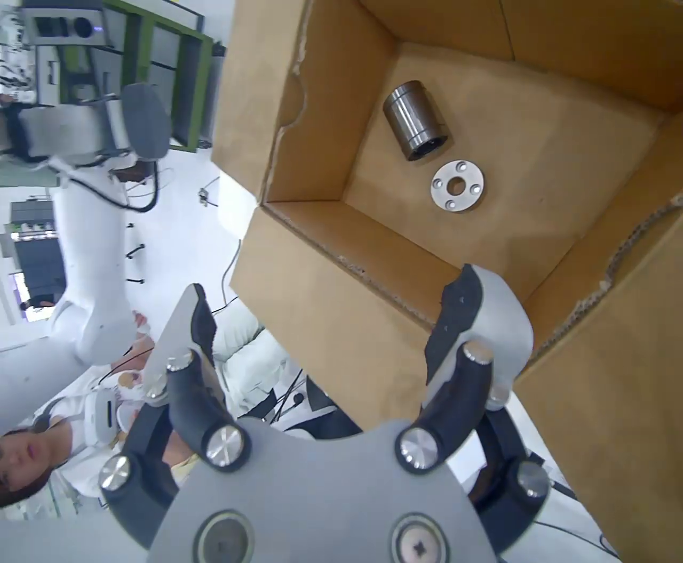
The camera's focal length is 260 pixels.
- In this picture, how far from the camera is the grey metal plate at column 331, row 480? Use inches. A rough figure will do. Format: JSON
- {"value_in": 2}
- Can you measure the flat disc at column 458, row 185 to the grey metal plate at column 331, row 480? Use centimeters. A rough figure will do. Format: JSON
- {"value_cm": 32}
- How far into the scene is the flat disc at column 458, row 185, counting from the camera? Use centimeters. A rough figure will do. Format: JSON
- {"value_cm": 30}
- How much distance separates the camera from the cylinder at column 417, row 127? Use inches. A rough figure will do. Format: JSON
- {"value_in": 11}
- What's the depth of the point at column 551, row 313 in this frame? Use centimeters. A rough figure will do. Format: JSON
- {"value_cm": 18}
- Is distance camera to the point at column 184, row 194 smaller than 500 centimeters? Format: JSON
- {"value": true}
